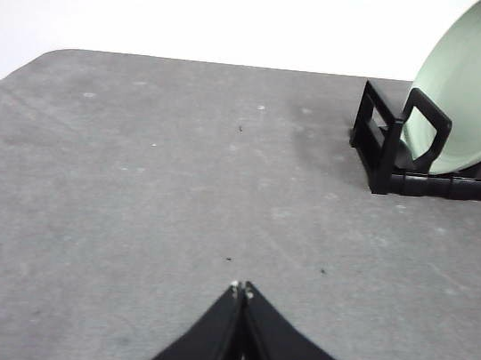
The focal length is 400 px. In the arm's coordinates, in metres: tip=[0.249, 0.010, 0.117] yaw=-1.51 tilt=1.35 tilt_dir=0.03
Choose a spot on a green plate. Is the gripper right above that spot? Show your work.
Green plate: at (472, 99)
Spot straight below the gripper: below the picture
Error right in the picture ≈ 0.246 m
Error up in the picture ≈ 0.326 m
Picture right, in the arm's axes = (cos(yaw), sin(yaw)) = (cos(-1.51), sin(-1.51)) = (0.061, -0.998)
Picture up, in the arm's axes = (-sin(yaw), cos(yaw)) = (0.998, 0.061)
Move = error right · picture right + error up · picture up = 0.246 · (0.061, -0.998) + 0.326 · (0.998, 0.061) = (0.340, -0.226) m
Goal = tip + move = (0.249, 0.010) + (0.340, -0.226) = (0.589, -0.216) m
Distance to move = √(0.340² + (-0.226)²) = 0.408 m
Lined up (within 0.02 m)? 0.408 ≥ 0.02, so no
